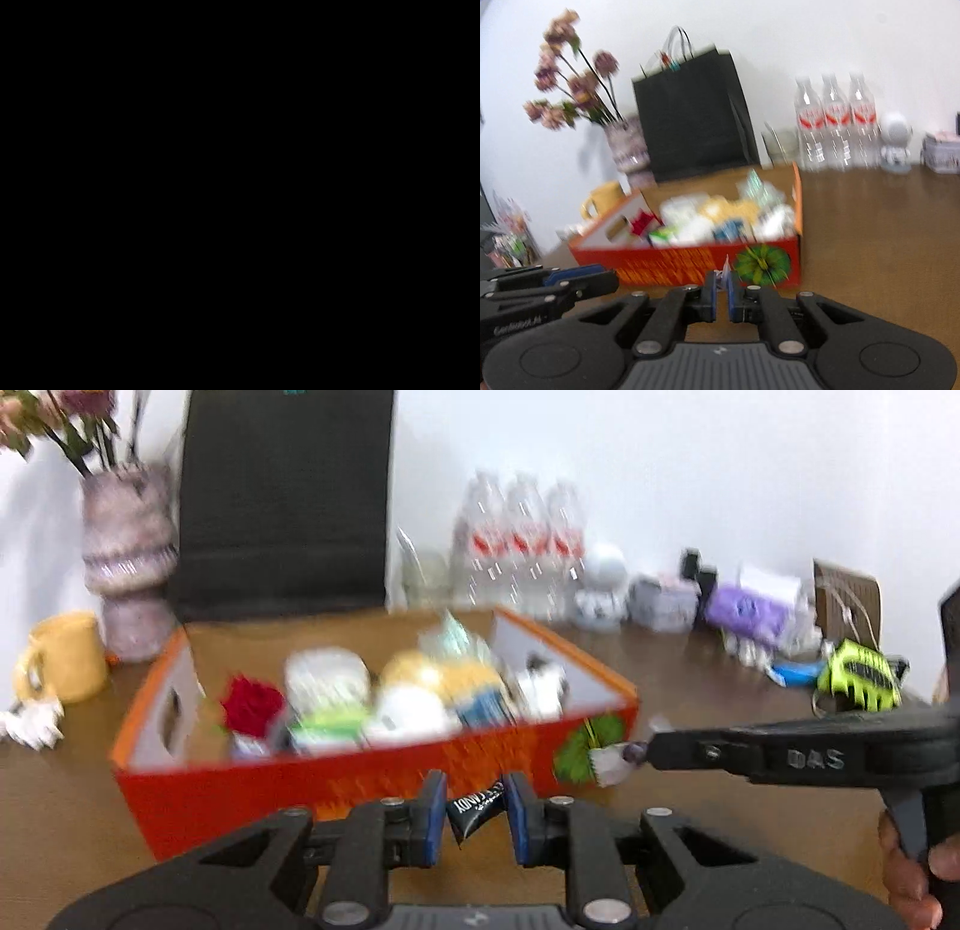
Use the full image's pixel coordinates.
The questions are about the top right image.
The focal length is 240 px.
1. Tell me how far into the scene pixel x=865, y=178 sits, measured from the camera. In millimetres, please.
Close to 448 millimetres.
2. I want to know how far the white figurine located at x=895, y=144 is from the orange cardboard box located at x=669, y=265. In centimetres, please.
It comes to 51.8 centimetres.
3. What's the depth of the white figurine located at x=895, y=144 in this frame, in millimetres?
I'd say 428 millimetres.
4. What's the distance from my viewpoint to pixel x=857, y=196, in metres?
Around 0.390 metres.
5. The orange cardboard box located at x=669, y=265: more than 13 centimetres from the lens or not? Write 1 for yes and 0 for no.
1
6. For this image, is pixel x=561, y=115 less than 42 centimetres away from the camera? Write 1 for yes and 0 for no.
0
